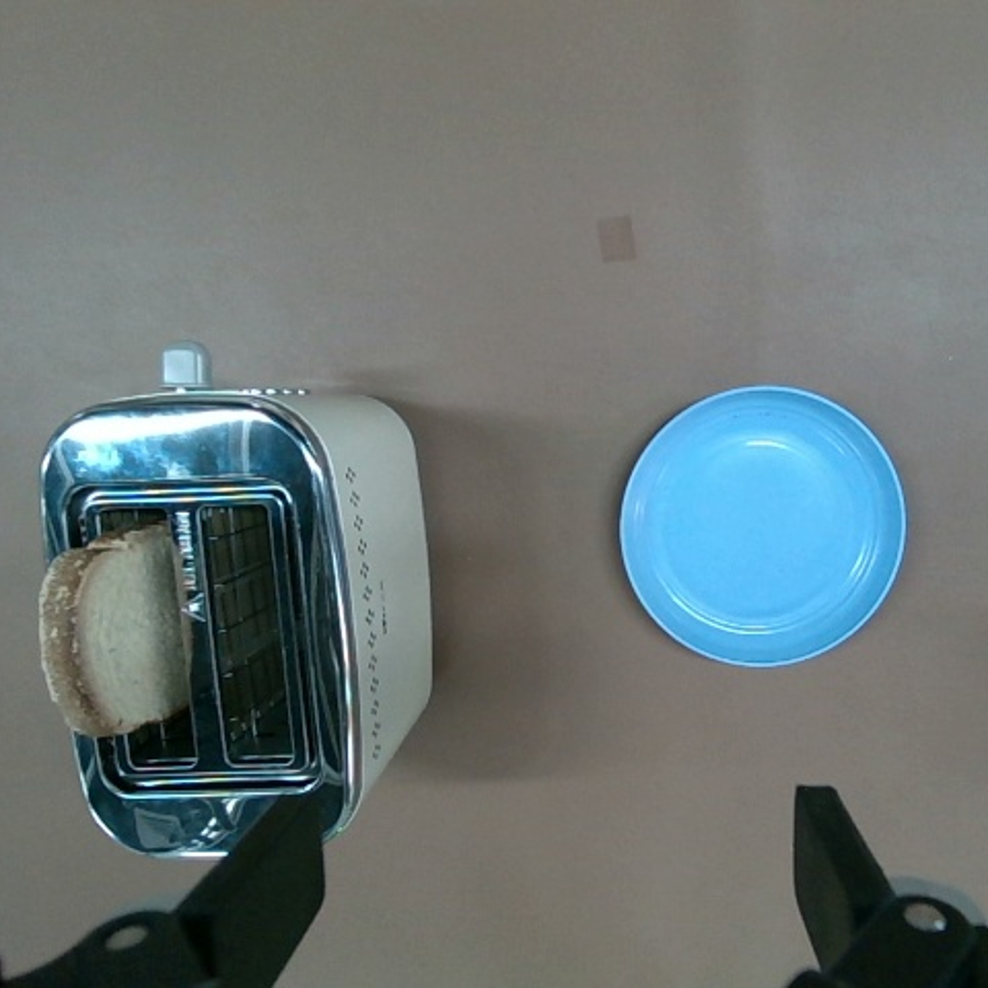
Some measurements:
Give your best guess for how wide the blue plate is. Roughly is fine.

around 20 cm

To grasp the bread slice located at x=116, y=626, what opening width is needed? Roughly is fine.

around 7 cm

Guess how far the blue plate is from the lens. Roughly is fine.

around 57 cm

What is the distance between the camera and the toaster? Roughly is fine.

around 40 cm

